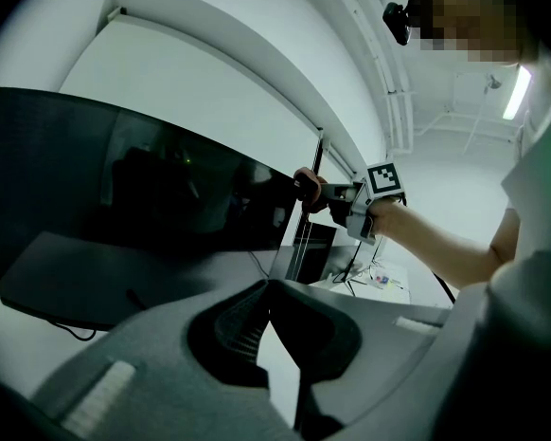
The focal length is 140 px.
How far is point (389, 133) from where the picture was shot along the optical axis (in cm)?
173.2

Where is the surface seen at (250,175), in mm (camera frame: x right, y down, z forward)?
(-42, -75, 231)

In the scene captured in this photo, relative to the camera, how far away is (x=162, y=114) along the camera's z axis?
12.71 inches

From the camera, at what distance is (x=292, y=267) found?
1121 millimetres

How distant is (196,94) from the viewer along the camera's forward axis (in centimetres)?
36.9

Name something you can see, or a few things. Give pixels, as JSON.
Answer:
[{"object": "black screen", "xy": [128, 190]}]

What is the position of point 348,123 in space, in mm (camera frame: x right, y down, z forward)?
(523, -668, 821)

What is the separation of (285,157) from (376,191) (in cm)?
58.8

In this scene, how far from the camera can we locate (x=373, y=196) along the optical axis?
22.9cm

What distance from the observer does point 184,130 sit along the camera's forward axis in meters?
0.15

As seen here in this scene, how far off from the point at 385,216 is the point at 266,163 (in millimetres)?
561

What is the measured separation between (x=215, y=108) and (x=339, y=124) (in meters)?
0.76

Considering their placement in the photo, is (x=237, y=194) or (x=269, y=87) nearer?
(x=237, y=194)

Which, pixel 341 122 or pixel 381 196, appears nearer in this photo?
pixel 381 196

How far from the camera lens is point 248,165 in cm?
22.2

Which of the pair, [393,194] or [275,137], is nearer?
[393,194]

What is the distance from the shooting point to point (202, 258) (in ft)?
0.71

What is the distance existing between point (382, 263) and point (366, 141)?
176.3 cm
